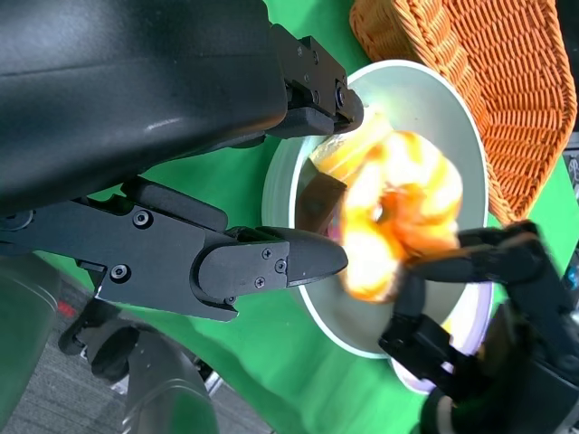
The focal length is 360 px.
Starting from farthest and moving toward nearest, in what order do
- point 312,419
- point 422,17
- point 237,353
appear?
point 312,419
point 237,353
point 422,17

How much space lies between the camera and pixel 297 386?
323 mm

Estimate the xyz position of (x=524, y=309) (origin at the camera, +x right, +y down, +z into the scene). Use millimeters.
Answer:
(124, 50, 191)

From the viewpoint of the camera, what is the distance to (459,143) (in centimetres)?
29.0

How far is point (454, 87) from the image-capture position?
388 millimetres

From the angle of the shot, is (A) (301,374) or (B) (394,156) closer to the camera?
(B) (394,156)

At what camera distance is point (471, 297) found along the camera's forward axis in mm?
455

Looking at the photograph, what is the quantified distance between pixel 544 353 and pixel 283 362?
0.20 metres

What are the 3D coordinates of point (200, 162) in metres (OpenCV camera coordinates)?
(-0.068, -0.040, 0.255)

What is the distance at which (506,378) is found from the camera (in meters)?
0.20

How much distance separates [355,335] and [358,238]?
0.08 metres

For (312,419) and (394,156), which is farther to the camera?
(312,419)

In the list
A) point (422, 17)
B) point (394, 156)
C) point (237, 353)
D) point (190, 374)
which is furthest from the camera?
point (190, 374)

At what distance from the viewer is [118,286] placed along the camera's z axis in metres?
0.09

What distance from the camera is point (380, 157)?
0.701 ft

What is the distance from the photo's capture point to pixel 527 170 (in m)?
0.38

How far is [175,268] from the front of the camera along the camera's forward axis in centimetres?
10.0

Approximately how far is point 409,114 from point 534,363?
0.19 meters

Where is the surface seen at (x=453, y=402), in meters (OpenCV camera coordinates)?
(0.107, 0.125, 0.239)

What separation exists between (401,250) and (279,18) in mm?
199

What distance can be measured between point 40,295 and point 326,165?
292 millimetres

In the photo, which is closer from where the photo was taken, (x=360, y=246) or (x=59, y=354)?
(x=360, y=246)

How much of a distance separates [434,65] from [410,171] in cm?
10.3
